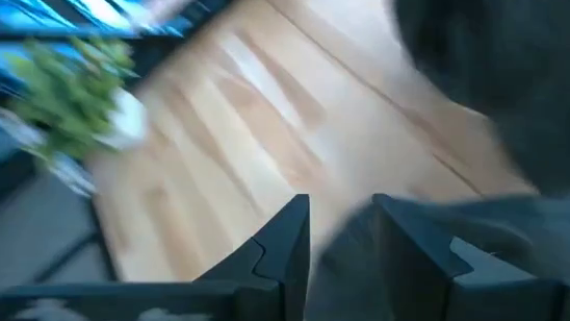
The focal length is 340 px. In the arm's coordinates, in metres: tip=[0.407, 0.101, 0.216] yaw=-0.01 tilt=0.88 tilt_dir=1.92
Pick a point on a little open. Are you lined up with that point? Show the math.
Little open: pixel (340, 250)
Where the gripper would land if lowered straight down: (428, 279)
Offset right in the image ≈ -0.062 m
Offset up in the image ≈ 0.021 m
Image right, in the arm's axes = (cos(yaw), sin(yaw)) = (cos(-0.01), sin(-0.01)) = (1.000, -0.010)
Image up, in the arm's axes = (-sin(yaw), cos(yaw)) = (0.010, 1.000)
Move = offset right · image right + offset up · image up = -0.062 · (1.000, -0.010) + 0.021 · (0.010, 1.000) = (-0.062, 0.022) m
New position = tip + move = (0.407, 0.101) + (-0.062, 0.022) = (0.345, 0.123) m
Distance to move = √((-0.062)² + 0.022²) = 0.066 m
Lined up (within 0.02 m)? 0.066 ≥ 0.02, so no
